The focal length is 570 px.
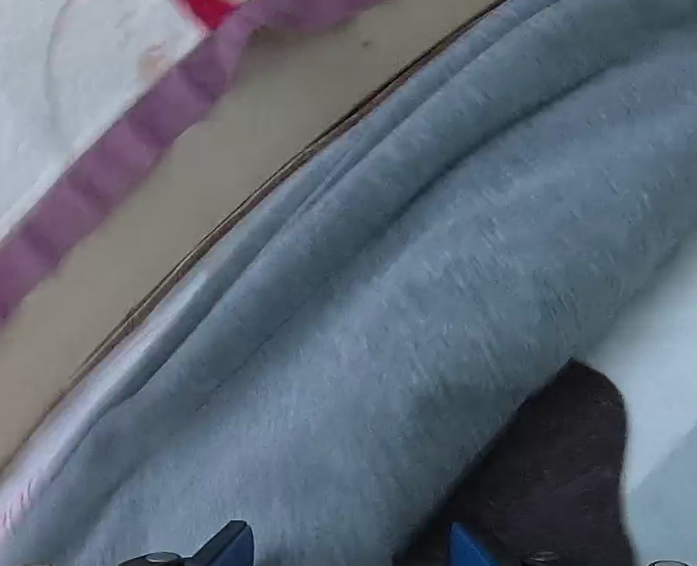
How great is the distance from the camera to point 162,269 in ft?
1.490

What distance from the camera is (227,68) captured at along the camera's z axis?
0.398m

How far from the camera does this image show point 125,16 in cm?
37.6

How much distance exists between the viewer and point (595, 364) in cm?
17.3

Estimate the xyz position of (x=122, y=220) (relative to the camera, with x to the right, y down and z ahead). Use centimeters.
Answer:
(-17.5, -5.4, 42.9)

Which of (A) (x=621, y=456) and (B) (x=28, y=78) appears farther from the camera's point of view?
(B) (x=28, y=78)

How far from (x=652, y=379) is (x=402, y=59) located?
0.391 metres

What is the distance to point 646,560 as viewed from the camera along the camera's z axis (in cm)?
12.1

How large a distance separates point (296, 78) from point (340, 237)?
1.011ft

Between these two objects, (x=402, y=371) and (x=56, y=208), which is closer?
(x=402, y=371)

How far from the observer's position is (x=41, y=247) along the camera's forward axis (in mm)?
406

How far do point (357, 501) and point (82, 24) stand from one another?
1.296ft

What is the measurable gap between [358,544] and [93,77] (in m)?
0.386

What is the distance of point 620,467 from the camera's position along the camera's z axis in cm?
14.4

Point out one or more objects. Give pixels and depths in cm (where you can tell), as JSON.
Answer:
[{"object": "tan strip", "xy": [205, 177], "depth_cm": 44.4}, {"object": "grey garment", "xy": [436, 239]}]

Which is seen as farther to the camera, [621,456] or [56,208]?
[56,208]

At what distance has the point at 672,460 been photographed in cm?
13.6

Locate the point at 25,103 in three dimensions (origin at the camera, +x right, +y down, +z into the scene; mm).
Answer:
(-237, -145, 369)
